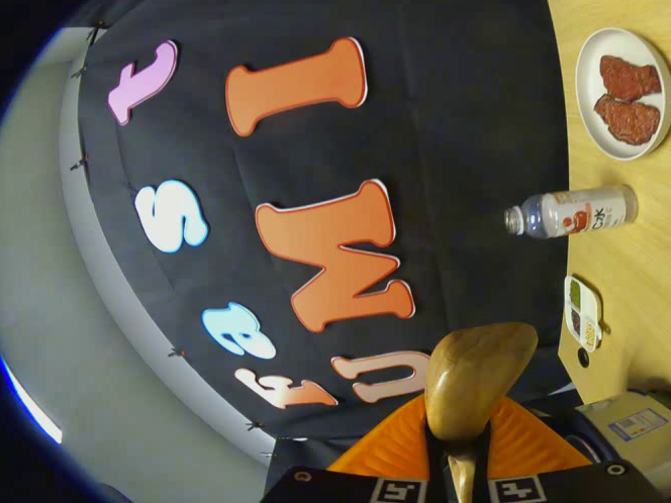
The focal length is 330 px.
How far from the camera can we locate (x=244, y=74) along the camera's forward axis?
583 millimetres

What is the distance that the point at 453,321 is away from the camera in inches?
30.78

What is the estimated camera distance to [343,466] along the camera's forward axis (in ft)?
0.264

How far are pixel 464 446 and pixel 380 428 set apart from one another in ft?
0.102

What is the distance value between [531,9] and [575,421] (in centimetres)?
82.2

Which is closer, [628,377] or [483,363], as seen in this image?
[483,363]

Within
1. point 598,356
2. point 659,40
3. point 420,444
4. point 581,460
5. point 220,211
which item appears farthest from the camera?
point 220,211

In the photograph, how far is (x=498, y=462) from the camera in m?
0.069

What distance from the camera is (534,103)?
1.581 ft

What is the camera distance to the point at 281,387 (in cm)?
105.9

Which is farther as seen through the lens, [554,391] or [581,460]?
[554,391]

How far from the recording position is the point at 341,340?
2.879 feet

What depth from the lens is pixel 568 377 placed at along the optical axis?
35.67 inches

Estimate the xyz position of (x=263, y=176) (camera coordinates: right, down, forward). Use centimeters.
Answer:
(-16.6, -17.8, 67.9)

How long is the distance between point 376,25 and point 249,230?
0.567 metres

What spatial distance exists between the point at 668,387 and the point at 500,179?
21.61 inches

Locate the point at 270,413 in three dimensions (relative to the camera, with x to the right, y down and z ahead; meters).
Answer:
(-0.334, 0.741, 1.187)

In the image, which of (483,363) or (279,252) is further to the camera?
(279,252)

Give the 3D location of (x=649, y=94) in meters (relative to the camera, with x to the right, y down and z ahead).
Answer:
(0.326, -0.212, 0.189)

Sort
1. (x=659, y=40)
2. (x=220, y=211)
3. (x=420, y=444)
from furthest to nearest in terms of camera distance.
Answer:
1. (x=220, y=211)
2. (x=659, y=40)
3. (x=420, y=444)

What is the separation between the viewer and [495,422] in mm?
92

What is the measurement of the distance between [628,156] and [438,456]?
44.5 cm

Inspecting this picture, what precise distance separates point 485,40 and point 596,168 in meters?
0.355
